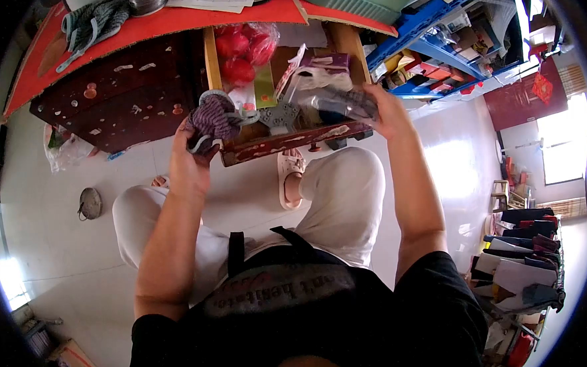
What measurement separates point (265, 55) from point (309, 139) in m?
0.178

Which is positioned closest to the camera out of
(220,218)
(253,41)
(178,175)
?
(178,175)

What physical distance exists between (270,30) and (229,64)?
10.3 centimetres

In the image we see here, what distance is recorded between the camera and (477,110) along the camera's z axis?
151.4 cm

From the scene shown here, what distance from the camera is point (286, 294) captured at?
21.5 cm

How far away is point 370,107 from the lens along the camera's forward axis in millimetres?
310

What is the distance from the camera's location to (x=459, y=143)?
1.323 metres

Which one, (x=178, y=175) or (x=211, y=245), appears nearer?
(x=178, y=175)

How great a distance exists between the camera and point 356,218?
40.3cm

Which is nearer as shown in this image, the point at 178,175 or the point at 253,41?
the point at 178,175

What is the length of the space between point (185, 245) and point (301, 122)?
0.347 meters

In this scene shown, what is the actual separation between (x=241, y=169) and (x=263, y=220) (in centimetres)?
21.3

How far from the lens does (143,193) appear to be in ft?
0.969

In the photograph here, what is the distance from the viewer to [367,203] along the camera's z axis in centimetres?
39.6

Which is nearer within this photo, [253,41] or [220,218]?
[253,41]

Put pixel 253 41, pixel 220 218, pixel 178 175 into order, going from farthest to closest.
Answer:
pixel 220 218
pixel 253 41
pixel 178 175

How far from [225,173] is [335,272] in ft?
1.927

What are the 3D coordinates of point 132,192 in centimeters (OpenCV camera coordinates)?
(-29.0, 1.9, 28.3)

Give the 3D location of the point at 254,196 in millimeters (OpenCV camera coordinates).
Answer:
(-147, 48, 766)

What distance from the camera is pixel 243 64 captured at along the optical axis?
1.020ft

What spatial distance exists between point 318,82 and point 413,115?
52.81 inches

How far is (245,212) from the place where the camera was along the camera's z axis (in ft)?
2.440

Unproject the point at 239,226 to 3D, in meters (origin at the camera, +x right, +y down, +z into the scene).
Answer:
(-0.199, 0.158, 0.723)
